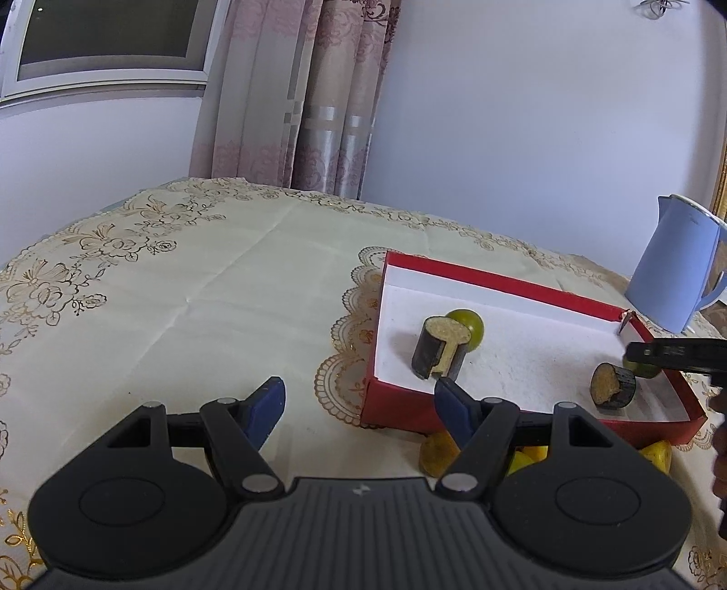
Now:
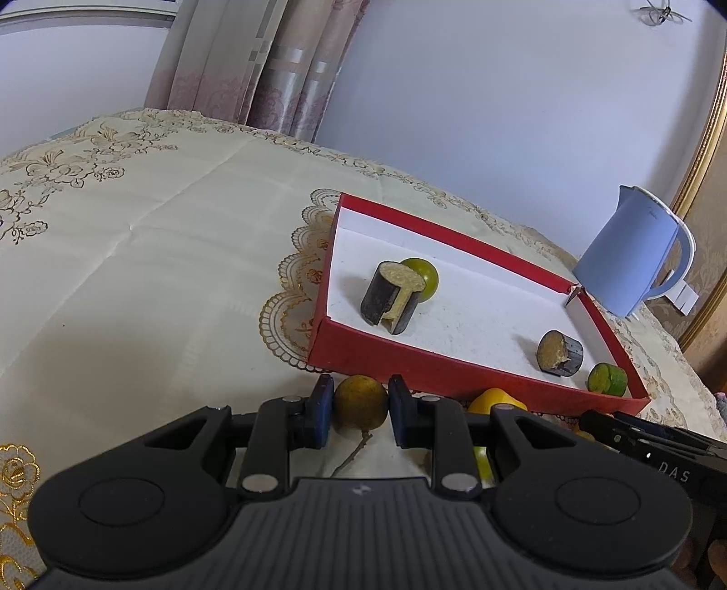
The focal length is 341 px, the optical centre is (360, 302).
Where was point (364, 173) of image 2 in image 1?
[409, 226]
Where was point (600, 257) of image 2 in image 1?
[649, 275]
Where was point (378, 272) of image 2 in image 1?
[424, 329]
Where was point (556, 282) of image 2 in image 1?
[607, 311]
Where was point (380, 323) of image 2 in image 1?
[431, 377]
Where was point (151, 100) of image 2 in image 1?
[194, 171]
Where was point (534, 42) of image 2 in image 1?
[552, 63]
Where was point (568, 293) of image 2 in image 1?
[620, 320]
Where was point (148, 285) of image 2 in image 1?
[207, 355]
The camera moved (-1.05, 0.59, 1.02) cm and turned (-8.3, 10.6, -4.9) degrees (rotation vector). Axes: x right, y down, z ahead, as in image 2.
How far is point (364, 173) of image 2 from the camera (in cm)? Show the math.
In image 1: (409, 226)
Lens distortion: small
Without the rotation = (409, 226) rotated by (8.3, -10.6, 4.9) degrees = (355, 175)
Parallax in x = 355 - 364 = -9 px, too small to triangulate
Depth: about 49.3 cm
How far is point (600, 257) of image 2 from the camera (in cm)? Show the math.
In image 1: (649, 275)
Lens distortion: too large to triangulate
Depth: about 50.9 cm
